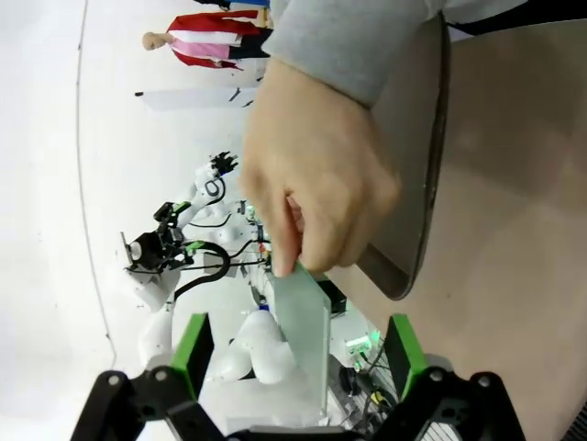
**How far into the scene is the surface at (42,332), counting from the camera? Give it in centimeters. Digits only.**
286.1

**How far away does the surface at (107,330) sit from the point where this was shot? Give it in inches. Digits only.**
122.2

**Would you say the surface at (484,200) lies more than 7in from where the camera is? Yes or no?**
yes

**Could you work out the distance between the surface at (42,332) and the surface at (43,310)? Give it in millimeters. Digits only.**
316

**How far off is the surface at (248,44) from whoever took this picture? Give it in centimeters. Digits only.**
204.9

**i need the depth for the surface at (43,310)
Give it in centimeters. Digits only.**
281.3

